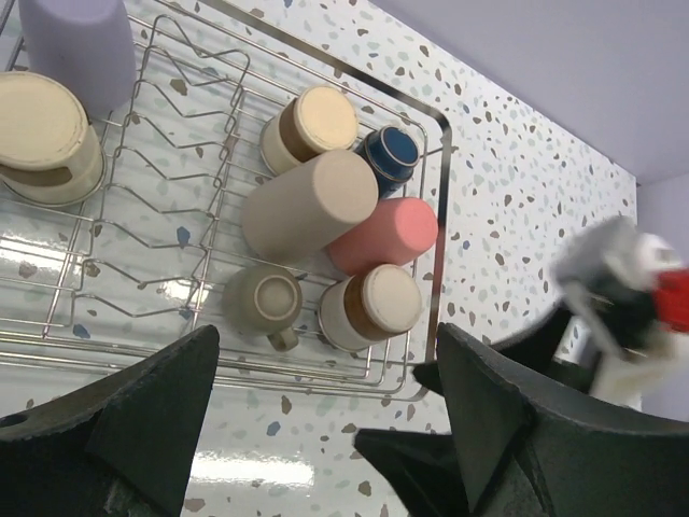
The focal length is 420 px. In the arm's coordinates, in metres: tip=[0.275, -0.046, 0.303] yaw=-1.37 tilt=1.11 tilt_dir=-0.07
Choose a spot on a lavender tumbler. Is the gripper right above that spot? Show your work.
Lavender tumbler: at (80, 45)
Spot straight below the gripper: (188, 341)
Gap right in the image ≈ -0.105 m
Gap up in the image ≈ 0.196 m
Image right, in the arm's axes = (cos(yaw), sin(yaw)) = (cos(-1.37), sin(-1.37)) = (0.199, -0.980)
Image up, in the arm's axes = (-sin(yaw), cos(yaw)) = (0.980, 0.199)
Move = gap right · image right + gap up · image up = -0.105 · (0.199, -0.980) + 0.196 · (0.980, 0.199) = (0.171, 0.142) m
Target = tip + move = (0.275, -0.046) + (0.171, 0.142) = (0.446, 0.096) m
Distance to move = √(0.171² + 0.142²) = 0.222 m
Lined up (within 0.02 m)? 0.222 ≥ 0.02, so no
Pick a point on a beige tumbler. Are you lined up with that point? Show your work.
Beige tumbler: at (297, 212)
Spot straight below the gripper: (188, 341)
Gap right in the image ≈ 0.056 m
Gap up in the image ≈ 0.102 m
Image right, in the arm's axes = (cos(yaw), sin(yaw)) = (cos(-1.37), sin(-1.37)) = (0.199, -0.980)
Image up, in the arm's axes = (-sin(yaw), cos(yaw)) = (0.980, 0.199)
Move = gap right · image right + gap up · image up = 0.056 · (0.199, -0.980) + 0.102 · (0.980, 0.199) = (0.111, -0.035) m
Target = tip + move = (0.275, -0.046) + (0.111, -0.035) = (0.386, -0.081) m
Distance to move = √(0.111² + (-0.035)²) = 0.116 m
Lined up (within 0.02 m)? 0.116 ≥ 0.02, so no
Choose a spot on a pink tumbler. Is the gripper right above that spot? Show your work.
Pink tumbler: at (401, 231)
Spot straight below the gripper: (188, 341)
Gap right in the image ≈ 0.155 m
Gap up in the image ≈ 0.098 m
Image right, in the arm's axes = (cos(yaw), sin(yaw)) = (cos(-1.37), sin(-1.37)) = (0.199, -0.980)
Image up, in the arm's axes = (-sin(yaw), cos(yaw)) = (0.980, 0.199)
Move = gap right · image right + gap up · image up = 0.155 · (0.199, -0.980) + 0.098 · (0.980, 0.199) = (0.127, -0.132) m
Target = tip + move = (0.275, -0.046) + (0.127, -0.132) = (0.402, -0.178) m
Distance to move = √(0.127² + (-0.132)²) = 0.183 m
Lined up (within 0.02 m)? 0.183 ≥ 0.02, so no
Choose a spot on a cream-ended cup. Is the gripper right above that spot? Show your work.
Cream-ended cup: at (371, 307)
Spot straight below the gripper: (188, 341)
Gap right in the image ≈ 0.134 m
Gap up in the image ≈ 0.030 m
Image right, in the arm's axes = (cos(yaw), sin(yaw)) = (cos(-1.37), sin(-1.37)) = (0.199, -0.980)
Image up, in the arm's axes = (-sin(yaw), cos(yaw)) = (0.980, 0.199)
Move = gap right · image right + gap up · image up = 0.134 · (0.199, -0.980) + 0.030 · (0.980, 0.199) = (0.056, -0.125) m
Target = tip + move = (0.275, -0.046) + (0.056, -0.125) = (0.331, -0.171) m
Distance to move = √(0.056² + (-0.125)²) = 0.137 m
Lined up (within 0.02 m)? 0.137 ≥ 0.02, so no
